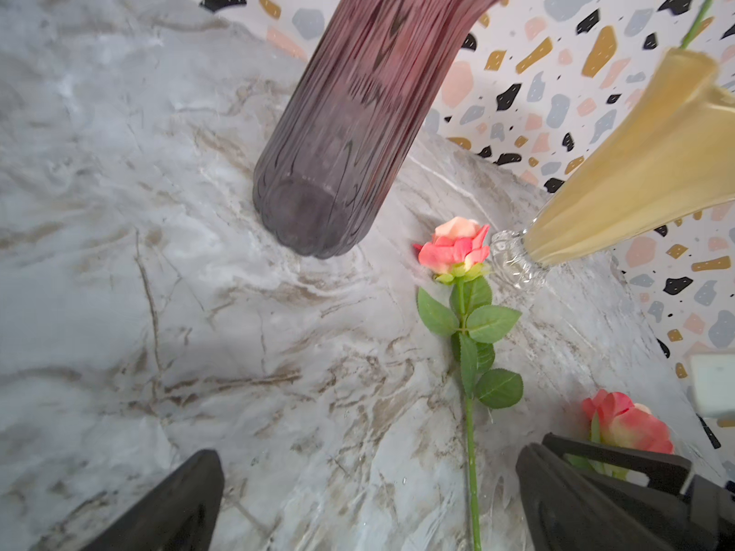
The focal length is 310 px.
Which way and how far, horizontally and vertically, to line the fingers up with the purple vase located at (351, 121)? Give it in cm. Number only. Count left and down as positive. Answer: +1.0, -8.7
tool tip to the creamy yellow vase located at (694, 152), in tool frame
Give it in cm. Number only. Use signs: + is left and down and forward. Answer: -25.8, -6.7, +20.2
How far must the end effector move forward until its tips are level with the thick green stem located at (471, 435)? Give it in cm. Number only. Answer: 11.1
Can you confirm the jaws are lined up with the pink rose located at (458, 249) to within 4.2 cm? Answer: nope
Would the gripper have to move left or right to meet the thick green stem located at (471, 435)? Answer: right
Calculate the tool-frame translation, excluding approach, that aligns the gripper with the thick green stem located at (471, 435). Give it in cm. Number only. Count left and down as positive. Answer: -8.3, +12.6
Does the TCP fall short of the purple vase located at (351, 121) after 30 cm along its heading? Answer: nope
